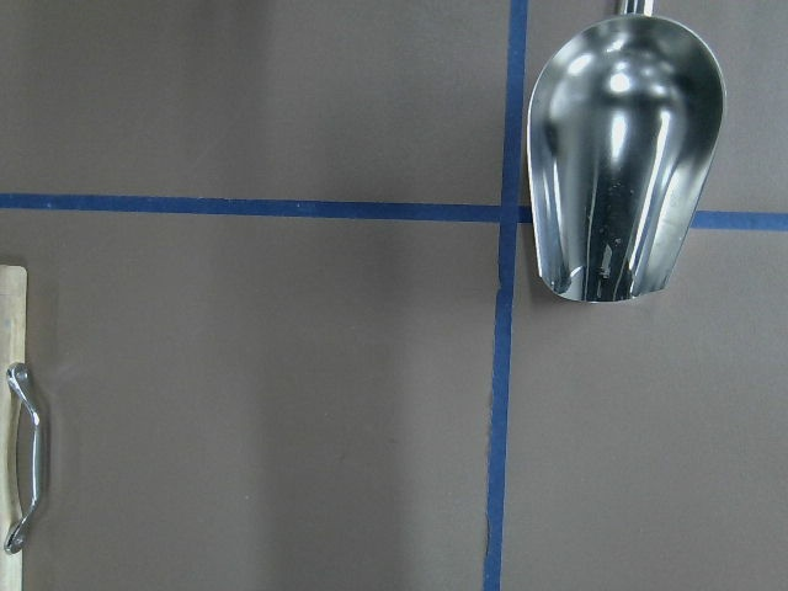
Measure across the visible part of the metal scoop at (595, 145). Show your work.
Physical size ≈ 9.4 cm
Edges: (529, 129), (705, 173)
Size in pixels = √((705 - 529)² + (173 - 129)²) = 181 px
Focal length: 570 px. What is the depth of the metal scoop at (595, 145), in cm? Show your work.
Distance = focal length · physical size / size in pixels = 570 · 9.4 / 181 = 29.6 cm
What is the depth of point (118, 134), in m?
0.36
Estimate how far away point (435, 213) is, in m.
0.34
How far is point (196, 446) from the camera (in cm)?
35.6
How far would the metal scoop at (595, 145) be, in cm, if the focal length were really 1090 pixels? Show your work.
Distance = focal length · physical size / size in pixels = 1090 · 9.4 / 181 = 56.6 cm
